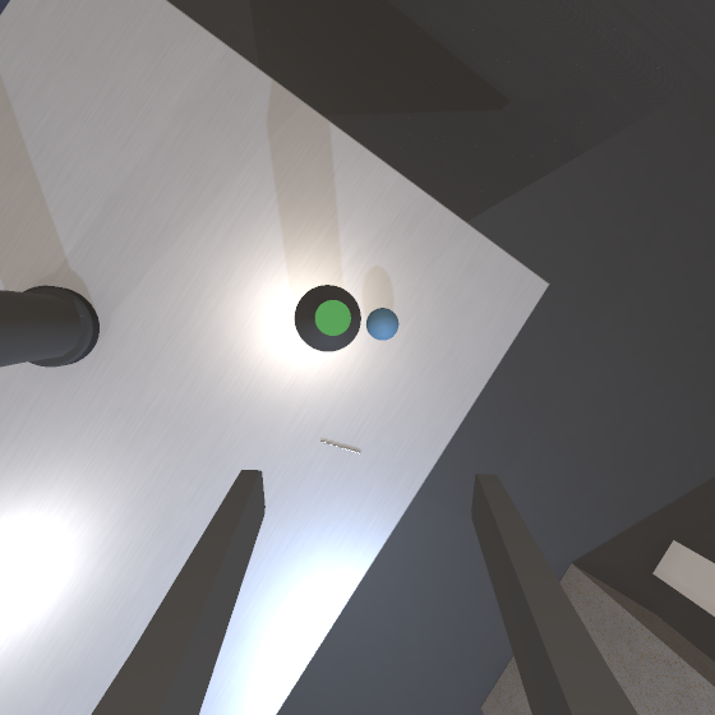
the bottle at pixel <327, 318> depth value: 36.2 cm
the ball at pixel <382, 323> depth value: 50.8 cm
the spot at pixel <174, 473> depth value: 52.6 cm
